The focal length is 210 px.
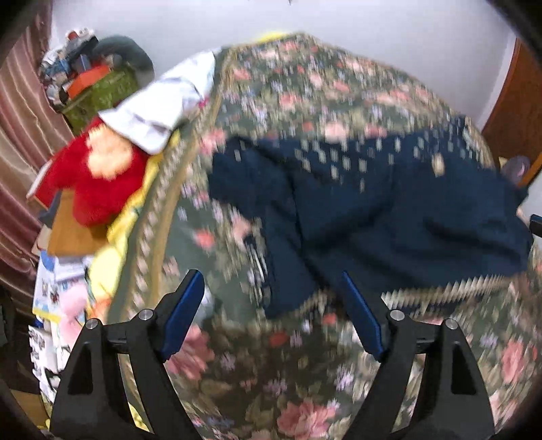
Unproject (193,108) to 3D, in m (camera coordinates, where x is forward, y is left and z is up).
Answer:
(0.395, 0.174, 0.245)

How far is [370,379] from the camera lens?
0.144 m

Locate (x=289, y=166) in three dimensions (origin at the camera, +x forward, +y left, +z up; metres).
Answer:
(0.253, -0.023, 0.065)

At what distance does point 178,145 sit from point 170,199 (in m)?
0.120

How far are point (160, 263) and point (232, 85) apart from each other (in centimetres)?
40.8

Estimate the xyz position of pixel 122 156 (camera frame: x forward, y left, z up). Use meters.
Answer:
(0.310, 0.285, 0.118)

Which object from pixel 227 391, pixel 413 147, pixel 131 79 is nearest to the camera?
pixel 227 391

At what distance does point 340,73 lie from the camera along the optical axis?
45.6 cm

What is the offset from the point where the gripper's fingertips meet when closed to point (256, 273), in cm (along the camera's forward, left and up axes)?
(7.1, 1.4, -2.0)

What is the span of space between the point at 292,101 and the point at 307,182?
23.7cm

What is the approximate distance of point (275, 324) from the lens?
183 millimetres

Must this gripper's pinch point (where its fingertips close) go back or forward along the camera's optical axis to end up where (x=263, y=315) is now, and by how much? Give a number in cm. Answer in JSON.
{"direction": "forward", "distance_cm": 5.0}

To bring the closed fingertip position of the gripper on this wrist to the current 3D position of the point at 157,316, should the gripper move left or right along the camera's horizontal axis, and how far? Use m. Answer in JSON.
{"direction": "left", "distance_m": 0.046}

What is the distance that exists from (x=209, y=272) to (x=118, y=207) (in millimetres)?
253

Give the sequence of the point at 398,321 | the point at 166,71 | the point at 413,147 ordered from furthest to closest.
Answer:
the point at 166,71, the point at 413,147, the point at 398,321

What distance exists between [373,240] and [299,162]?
136mm

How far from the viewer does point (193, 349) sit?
0.147 meters

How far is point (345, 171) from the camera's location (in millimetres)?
249

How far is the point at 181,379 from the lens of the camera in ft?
0.433

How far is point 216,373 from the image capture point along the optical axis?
143 millimetres

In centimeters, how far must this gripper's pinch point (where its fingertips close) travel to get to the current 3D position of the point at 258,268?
7.7

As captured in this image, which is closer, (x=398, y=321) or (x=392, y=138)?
(x=398, y=321)

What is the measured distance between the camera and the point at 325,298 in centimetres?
19.6

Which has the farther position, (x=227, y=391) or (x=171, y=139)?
(x=171, y=139)

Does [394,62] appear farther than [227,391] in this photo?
Yes

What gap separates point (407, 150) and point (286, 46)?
19.67 inches

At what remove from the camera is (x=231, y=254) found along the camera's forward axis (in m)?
0.205
